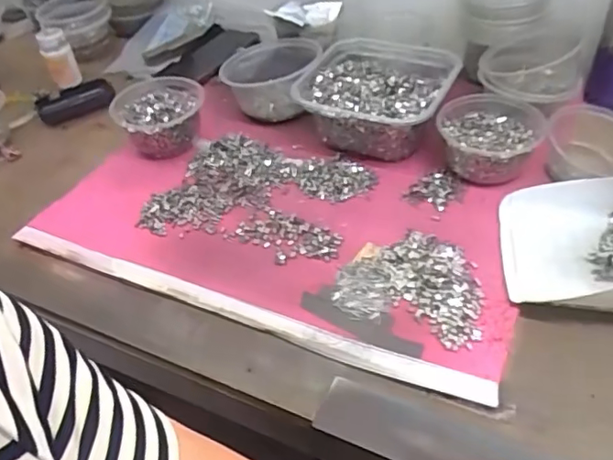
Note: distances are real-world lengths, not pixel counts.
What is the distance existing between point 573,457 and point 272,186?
1.313ft

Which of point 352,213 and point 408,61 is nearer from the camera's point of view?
point 352,213

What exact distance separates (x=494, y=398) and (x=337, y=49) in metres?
0.48

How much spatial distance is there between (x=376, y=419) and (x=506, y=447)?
9.9cm

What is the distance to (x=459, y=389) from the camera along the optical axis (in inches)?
18.16

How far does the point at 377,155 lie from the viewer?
2.206ft

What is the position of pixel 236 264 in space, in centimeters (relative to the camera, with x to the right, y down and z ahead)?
(-7.0, 3.5, 57.5)

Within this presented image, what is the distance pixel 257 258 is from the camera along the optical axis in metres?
0.58

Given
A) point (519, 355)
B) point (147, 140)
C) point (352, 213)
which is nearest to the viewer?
point (519, 355)

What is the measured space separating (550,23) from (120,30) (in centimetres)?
70.1

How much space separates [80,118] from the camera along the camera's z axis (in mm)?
809

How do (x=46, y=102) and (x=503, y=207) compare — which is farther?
(x=46, y=102)

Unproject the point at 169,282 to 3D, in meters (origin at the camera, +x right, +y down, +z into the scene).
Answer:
(-0.137, 0.052, 0.567)

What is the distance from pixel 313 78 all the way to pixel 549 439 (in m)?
0.46

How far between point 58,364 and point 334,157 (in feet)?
1.55

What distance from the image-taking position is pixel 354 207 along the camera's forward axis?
2.030ft

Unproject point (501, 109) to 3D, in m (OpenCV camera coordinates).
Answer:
(0.222, -0.137, 0.649)

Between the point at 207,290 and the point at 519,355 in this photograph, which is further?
the point at 207,290

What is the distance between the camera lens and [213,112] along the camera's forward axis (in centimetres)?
81.2

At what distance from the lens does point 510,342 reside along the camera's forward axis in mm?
490

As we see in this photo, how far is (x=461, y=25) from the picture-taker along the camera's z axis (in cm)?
73.4

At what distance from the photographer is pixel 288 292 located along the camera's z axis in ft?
1.79

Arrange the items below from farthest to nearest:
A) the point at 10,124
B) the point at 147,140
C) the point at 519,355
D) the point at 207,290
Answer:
the point at 10,124, the point at 147,140, the point at 207,290, the point at 519,355
